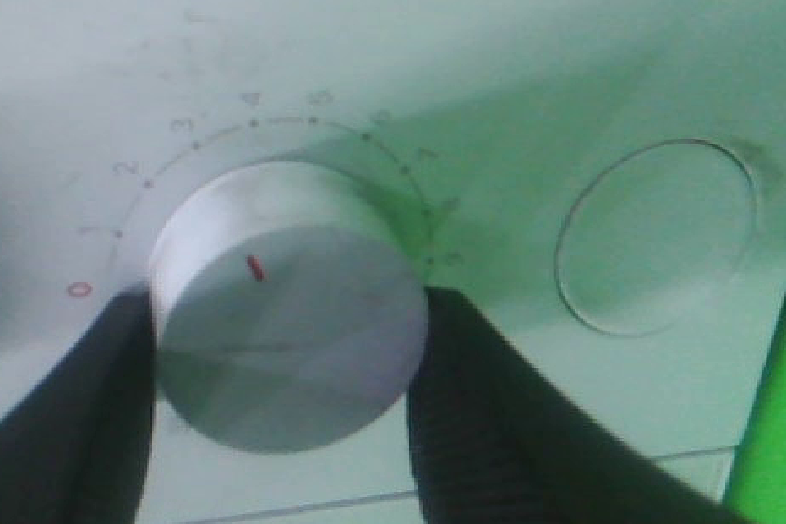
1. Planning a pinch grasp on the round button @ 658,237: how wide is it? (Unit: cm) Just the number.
3.5
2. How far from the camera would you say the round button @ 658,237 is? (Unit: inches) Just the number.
5.4
